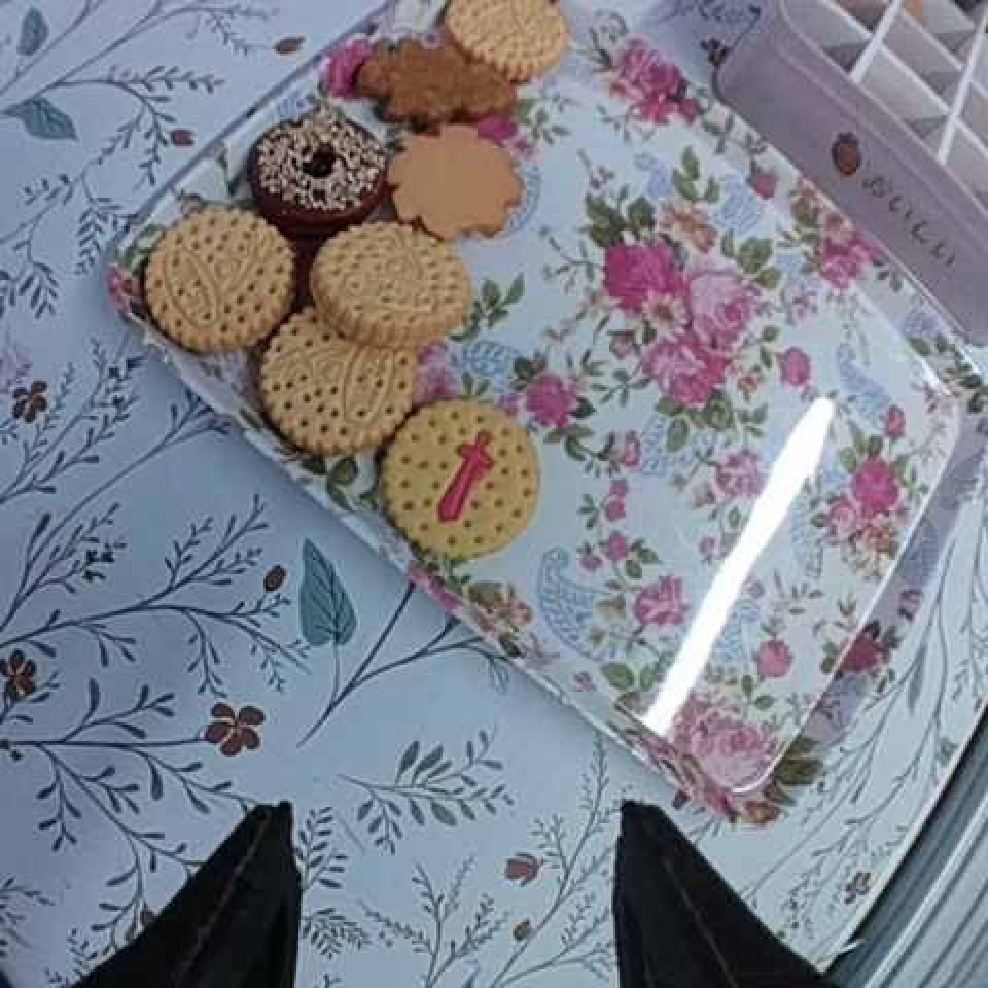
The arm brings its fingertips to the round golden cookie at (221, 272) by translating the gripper 73 millimeters left, 59 millimeters up and 149 millimeters forward.
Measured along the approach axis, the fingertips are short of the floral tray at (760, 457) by 152 millimeters.
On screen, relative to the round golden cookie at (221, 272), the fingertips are lower.
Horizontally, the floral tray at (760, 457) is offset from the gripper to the right.
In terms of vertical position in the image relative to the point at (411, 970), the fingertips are further up.
